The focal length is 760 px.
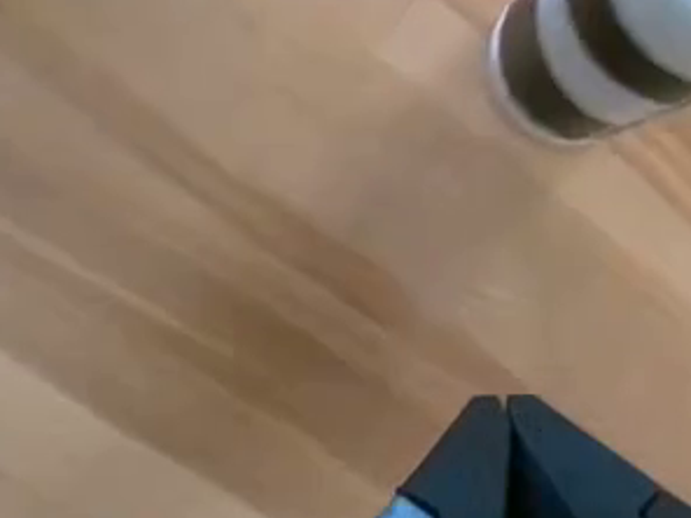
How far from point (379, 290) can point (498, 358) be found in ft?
0.10

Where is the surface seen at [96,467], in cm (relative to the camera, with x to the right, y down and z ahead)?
(-4.7, 4.1, 15.1)

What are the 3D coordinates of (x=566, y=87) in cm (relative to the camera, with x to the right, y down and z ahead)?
(3.8, -3.0, 12.8)

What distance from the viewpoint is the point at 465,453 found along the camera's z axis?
0.267 feet

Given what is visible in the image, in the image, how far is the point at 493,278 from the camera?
0.516ft

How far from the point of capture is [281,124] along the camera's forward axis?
154 mm

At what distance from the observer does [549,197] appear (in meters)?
0.16

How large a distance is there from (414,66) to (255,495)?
9.3cm

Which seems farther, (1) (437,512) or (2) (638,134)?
(2) (638,134)

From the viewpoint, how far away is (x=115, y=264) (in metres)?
0.15

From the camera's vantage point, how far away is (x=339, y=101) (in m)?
0.15

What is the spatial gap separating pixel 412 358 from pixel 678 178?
7.1 cm

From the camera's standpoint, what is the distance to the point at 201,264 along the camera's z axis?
0.502 feet

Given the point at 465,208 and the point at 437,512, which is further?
the point at 465,208

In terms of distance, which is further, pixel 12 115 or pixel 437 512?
pixel 12 115

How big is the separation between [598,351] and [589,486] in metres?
0.09

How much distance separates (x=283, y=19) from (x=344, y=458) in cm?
8.9

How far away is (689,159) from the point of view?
161 mm

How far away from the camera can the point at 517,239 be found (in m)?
0.16

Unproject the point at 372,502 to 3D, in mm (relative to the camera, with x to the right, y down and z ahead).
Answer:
(6, 51, 155)
